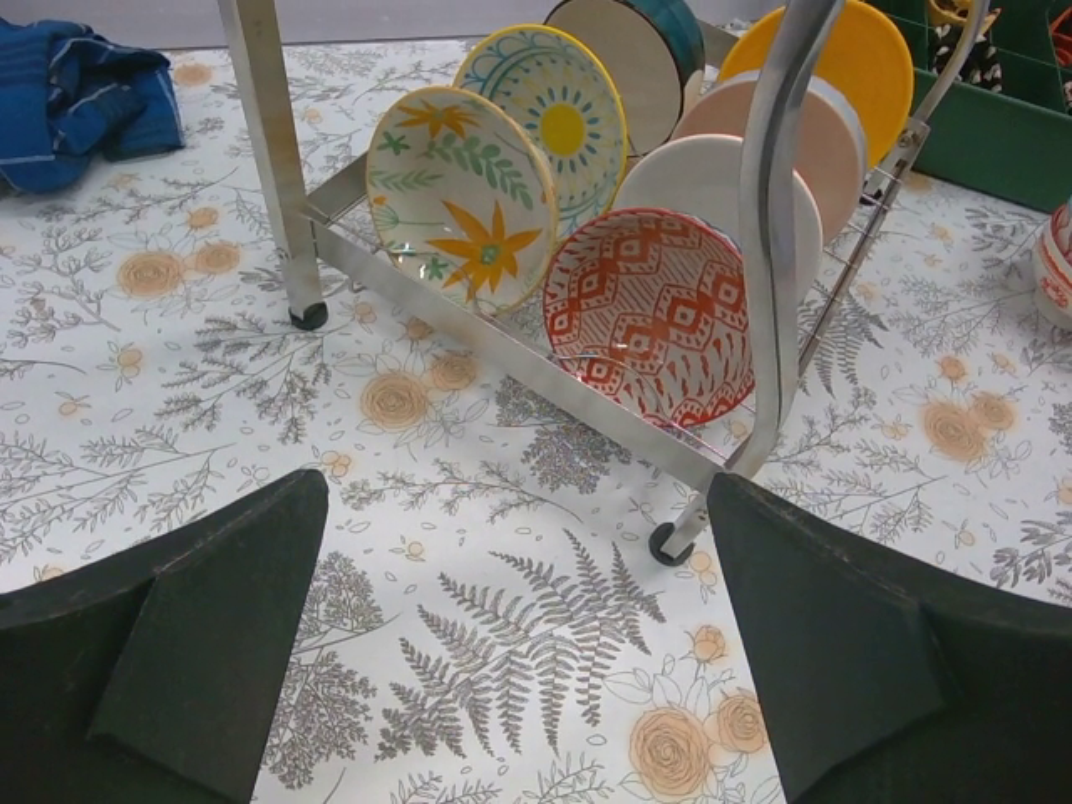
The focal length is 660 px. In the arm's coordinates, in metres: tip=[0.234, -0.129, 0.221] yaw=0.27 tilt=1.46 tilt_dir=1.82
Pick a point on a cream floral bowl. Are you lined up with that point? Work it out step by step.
Cream floral bowl: at (463, 205)
Spot straight below the gripper: (454, 671)
Gap right in the image ≈ -0.017 m
Gap up in the image ≈ 0.247 m
Image right, in the arm's axes = (cos(yaw), sin(yaw)) = (cos(0.27), sin(0.27)) = (0.964, 0.267)
Image up, in the arm's axes = (-sin(yaw), cos(yaw)) = (-0.267, 0.964)
Move = gap right * image right + gap up * image up = -0.017 * (0.964, 0.267) + 0.247 * (-0.267, 0.964) = (-0.082, 0.234) m
Goal = tip + move = (0.234, -0.129) + (-0.082, 0.234) = (0.152, 0.105) m
Distance to move = sqrt((-0.082)^2 + 0.234^2) = 0.248 m
Lined up (within 0.02 m)? 0.248 >= 0.02, so no
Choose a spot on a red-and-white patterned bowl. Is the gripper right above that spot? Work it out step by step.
Red-and-white patterned bowl: at (645, 310)
Spot straight below the gripper: (454, 671)
Gap right in the image ≈ 0.089 m
Gap up in the image ≈ 0.178 m
Image right, in the arm's axes = (cos(yaw), sin(yaw)) = (cos(0.27), sin(0.27)) = (0.964, 0.267)
Image up, in the arm's axes = (-sin(yaw), cos(yaw)) = (-0.267, 0.964)
Move = gap right * image right + gap up * image up = 0.089 * (0.964, 0.267) + 0.178 * (-0.267, 0.964) = (0.038, 0.195) m
Goal = tip + move = (0.234, -0.129) + (0.038, 0.195) = (0.272, 0.066) m
Distance to move = sqrt(0.038^2 + 0.195^2) = 0.199 m
Lined up (within 0.02 m)? 0.199 >= 0.02, so no
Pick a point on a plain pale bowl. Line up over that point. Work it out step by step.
Plain pale bowl: at (690, 176)
Spot straight below the gripper: (454, 671)
Gap right in the image ≈ 0.099 m
Gap up in the image ≈ 0.222 m
Image right, in the arm's axes = (cos(yaw), sin(yaw)) = (cos(0.27), sin(0.27)) = (0.964, 0.267)
Image up, in the arm's axes = (-sin(yaw), cos(yaw)) = (-0.267, 0.964)
Move = gap right * image right + gap up * image up = 0.099 * (0.964, 0.267) + 0.222 * (-0.267, 0.964) = (0.036, 0.240) m
Goal = tip + move = (0.234, -0.129) + (0.036, 0.240) = (0.270, 0.111) m
Distance to move = sqrt(0.036^2 + 0.240^2) = 0.243 m
Lined up before the move (within 0.02 m)? 0.243 >= 0.02, so no
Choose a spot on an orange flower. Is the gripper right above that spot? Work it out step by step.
Orange flower: at (489, 252)
Spot straight below the gripper: (454, 671)
Gap right in the image ≈ 0.002 m
Gap up in the image ≈ 0.227 m
Image right, in the arm's axes = (cos(yaw), sin(yaw)) = (cos(0.27), sin(0.27)) = (0.964, 0.267)
Image up, in the arm's axes = (-sin(yaw), cos(yaw)) = (-0.267, 0.964)
Move = gap right * image right + gap up * image up = 0.002 * (0.964, 0.267) + 0.227 * (-0.267, 0.964) = (-0.059, 0.219) m
Goal = tip + move = (0.234, -0.129) + (-0.059, 0.219) = (0.175, 0.090) m
Distance to move = sqrt((-0.059)^2 + 0.219^2) = 0.227 m
Lined up (within 0.02 m)? 0.227 >= 0.02, so no
